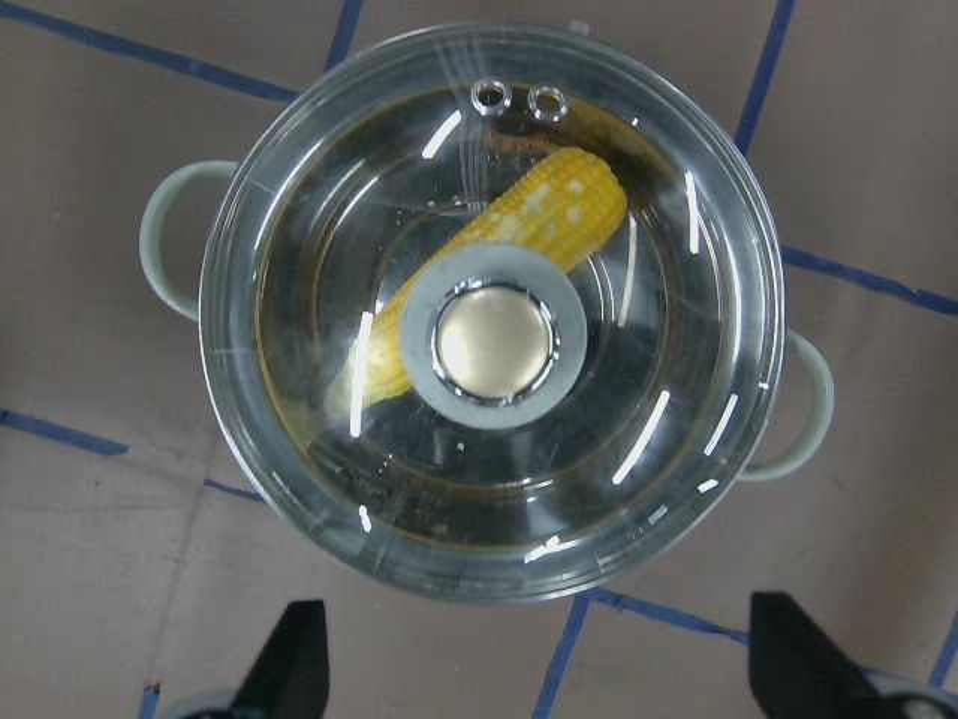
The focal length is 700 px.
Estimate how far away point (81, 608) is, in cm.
44.4
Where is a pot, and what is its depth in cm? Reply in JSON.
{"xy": [494, 336], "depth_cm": 23.1}
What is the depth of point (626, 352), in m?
0.38
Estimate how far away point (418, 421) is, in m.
0.39
